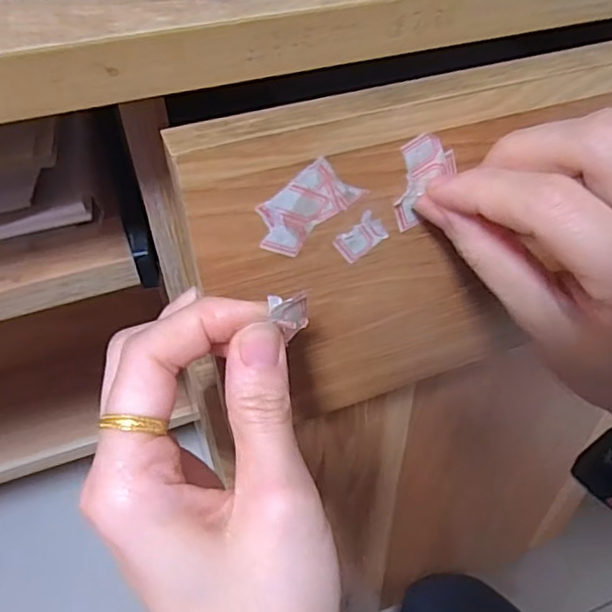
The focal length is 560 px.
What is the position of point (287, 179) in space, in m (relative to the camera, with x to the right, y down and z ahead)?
(-0.006, -0.039, 0.174)

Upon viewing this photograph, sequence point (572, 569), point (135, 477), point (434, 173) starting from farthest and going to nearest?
1. point (572, 569)
2. point (434, 173)
3. point (135, 477)

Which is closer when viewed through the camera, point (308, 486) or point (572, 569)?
point (308, 486)

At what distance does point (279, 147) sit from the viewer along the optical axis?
6.56 inches

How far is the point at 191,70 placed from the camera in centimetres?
16.3

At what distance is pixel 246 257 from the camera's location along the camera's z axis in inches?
7.41

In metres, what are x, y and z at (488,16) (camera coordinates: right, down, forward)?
(0.060, -0.095, 0.185)

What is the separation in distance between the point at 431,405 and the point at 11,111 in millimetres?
311

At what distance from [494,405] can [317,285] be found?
0.248 meters

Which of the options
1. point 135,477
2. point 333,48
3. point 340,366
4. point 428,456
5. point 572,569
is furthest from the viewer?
point 572,569

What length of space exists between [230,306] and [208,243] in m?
0.023

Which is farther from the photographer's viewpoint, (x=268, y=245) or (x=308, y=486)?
(x=268, y=245)

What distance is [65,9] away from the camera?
0.168 m

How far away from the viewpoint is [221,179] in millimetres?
166

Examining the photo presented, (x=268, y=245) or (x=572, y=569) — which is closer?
(x=268, y=245)

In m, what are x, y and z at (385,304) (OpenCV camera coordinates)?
(0.033, -0.001, 0.234)

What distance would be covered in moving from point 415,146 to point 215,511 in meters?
0.129

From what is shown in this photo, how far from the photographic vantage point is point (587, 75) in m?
0.192

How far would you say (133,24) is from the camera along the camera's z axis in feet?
0.517

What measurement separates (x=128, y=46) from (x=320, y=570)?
0.155 m

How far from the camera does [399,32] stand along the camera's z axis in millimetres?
178

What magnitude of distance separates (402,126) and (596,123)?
0.055m

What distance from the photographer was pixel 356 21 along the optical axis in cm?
17.0
